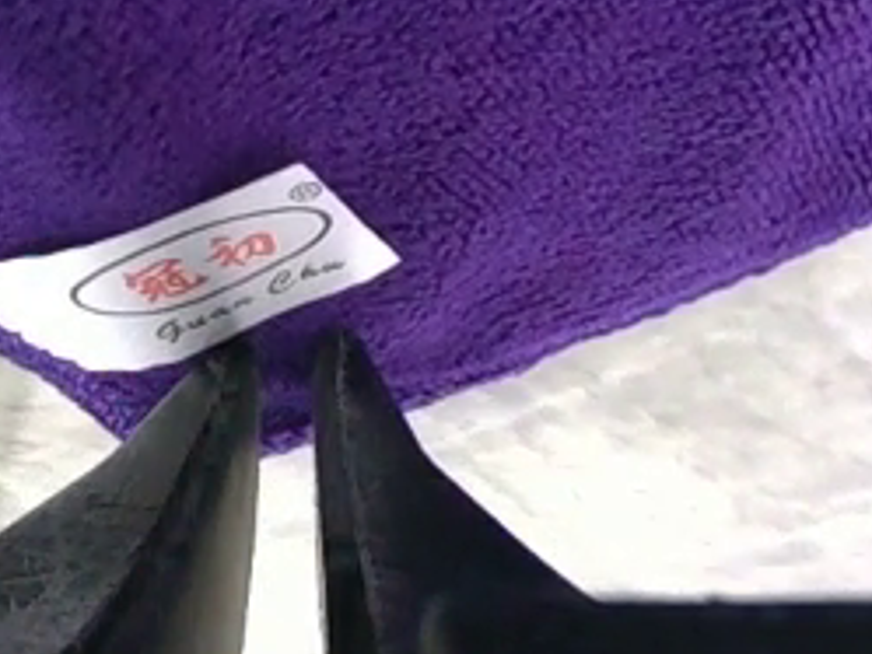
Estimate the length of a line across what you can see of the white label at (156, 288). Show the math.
Actual size ≈ 3.5 cm
Opposite edges: (14, 333), (365, 224)
Apparent size = sqrt((365 - 14)^2 + (333 - 224)^2) = 368 px
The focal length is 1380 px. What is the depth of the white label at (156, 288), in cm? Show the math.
Depth = focal length * actual size / apparent size = 1380 * 3.5 / 368 = 13.1 cm
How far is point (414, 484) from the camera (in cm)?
10.0
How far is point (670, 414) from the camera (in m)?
0.18
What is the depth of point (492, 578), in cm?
8.3
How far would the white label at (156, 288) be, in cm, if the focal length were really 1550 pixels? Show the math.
Depth = focal length * actual size / apparent size = 1550 * 3.5 / 368 = 14.7 cm
